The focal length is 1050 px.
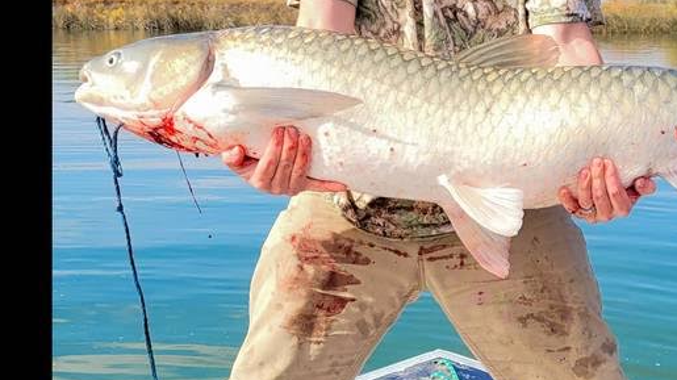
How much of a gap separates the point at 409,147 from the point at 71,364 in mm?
6800

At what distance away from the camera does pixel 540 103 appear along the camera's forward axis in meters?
3.09

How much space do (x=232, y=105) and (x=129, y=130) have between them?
0.52 meters

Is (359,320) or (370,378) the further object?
(370,378)

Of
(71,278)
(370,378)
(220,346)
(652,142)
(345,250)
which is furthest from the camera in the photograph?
(71,278)

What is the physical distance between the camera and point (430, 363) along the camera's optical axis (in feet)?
18.8

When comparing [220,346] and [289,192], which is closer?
[289,192]

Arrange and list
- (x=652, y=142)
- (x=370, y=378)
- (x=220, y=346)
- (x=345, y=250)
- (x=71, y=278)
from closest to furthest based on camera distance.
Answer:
(x=652, y=142), (x=345, y=250), (x=370, y=378), (x=220, y=346), (x=71, y=278)

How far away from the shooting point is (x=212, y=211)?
47.7ft

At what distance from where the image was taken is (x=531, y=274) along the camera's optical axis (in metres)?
3.58

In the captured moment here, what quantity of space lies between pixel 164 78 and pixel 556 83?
117 centimetres

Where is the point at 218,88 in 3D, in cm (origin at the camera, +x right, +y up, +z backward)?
(-35, 30, -315)

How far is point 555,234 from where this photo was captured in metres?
3.65

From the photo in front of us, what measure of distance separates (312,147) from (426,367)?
110 inches

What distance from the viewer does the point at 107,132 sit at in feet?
12.2

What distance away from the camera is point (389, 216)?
3642mm

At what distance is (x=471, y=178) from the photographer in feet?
10.3

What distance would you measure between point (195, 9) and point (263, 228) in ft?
82.9

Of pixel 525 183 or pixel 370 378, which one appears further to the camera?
pixel 370 378

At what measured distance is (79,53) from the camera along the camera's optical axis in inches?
1193

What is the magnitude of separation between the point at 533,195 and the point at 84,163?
14.3 meters

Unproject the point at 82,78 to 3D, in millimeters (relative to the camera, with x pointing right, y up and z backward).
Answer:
(-796, 352, -3389)

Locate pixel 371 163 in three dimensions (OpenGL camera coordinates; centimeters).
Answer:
(10, 8, -314)
